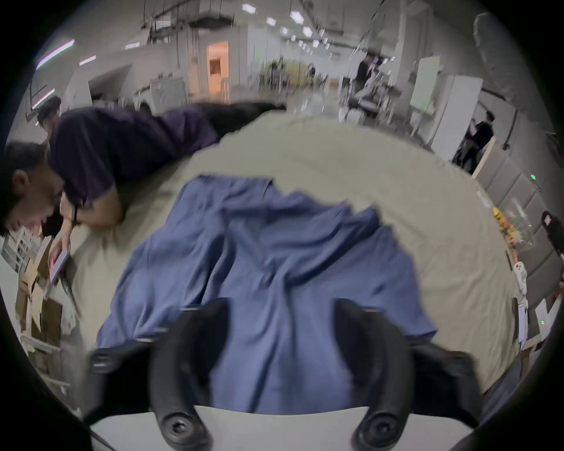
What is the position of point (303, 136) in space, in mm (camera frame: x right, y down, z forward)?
(78, -323, 543)

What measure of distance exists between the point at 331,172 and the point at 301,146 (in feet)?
0.522

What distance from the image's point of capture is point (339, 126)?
66.7 centimetres

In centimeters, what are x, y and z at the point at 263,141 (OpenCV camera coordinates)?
(-6.0, -27.3, 49.6)

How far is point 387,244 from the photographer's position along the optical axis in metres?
0.260

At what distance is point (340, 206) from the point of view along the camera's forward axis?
29.0cm

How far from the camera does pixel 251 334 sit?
0.168 m

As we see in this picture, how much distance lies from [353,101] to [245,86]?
430.0 cm

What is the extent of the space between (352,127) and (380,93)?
12.778ft

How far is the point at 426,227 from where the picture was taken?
0.963 feet

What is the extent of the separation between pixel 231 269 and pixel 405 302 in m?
0.269

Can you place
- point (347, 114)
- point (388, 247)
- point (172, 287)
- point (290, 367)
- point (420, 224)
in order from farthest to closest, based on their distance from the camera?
point (347, 114) > point (420, 224) > point (388, 247) > point (172, 287) > point (290, 367)

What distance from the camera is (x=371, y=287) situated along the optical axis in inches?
8.34

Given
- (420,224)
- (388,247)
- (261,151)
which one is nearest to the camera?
(388,247)

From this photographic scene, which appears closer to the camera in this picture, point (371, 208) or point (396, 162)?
point (371, 208)

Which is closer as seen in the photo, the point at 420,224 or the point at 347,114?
the point at 420,224

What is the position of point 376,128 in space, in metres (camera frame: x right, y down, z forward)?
(1.730, -1.809, 2.427)

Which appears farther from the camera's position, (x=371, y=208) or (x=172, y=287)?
(x=371, y=208)

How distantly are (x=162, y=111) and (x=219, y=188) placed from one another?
7.469ft

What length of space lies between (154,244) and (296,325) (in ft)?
0.822

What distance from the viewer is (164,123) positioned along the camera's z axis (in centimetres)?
32.6

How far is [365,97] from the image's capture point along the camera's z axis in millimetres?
2702

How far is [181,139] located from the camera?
1.285ft
